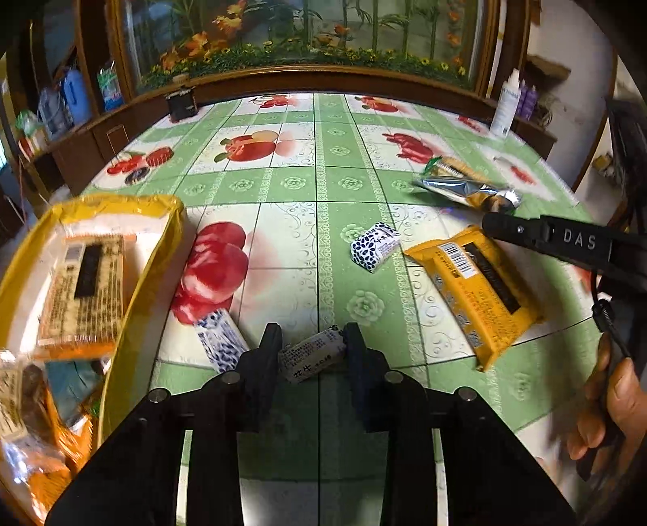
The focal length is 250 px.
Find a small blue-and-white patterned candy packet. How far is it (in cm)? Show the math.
Position in the image: (369, 251)
Edge pixels: (363, 234), (387, 257)
Size in the image = √((387 - 363)² + (257 - 234)²) = 33 px
Real size ≈ 2.1 cm
Depth = focal length · real size / size in the image = 250 · 2.1 / 33 = 15.9 cm
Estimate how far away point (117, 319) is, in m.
0.096
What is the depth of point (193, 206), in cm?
20.1
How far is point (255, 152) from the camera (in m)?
0.259
